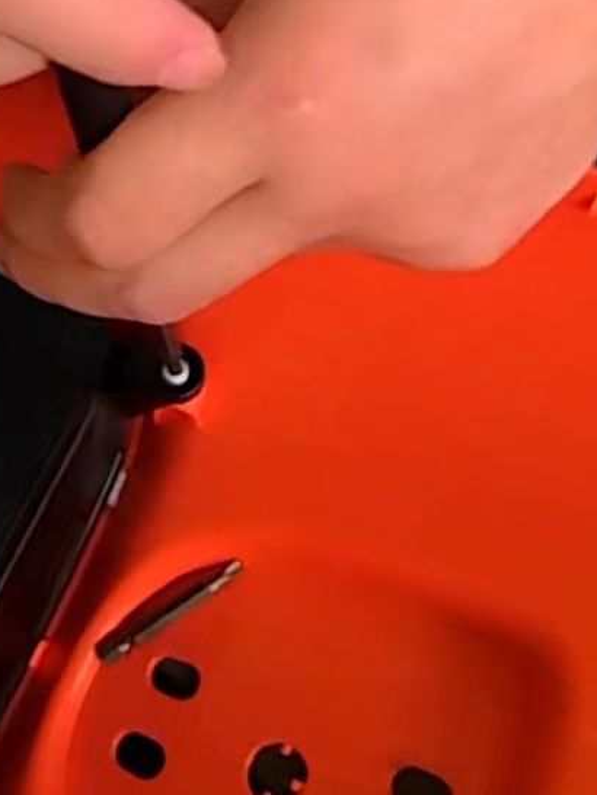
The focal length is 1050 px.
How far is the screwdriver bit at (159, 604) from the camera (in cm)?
30.2
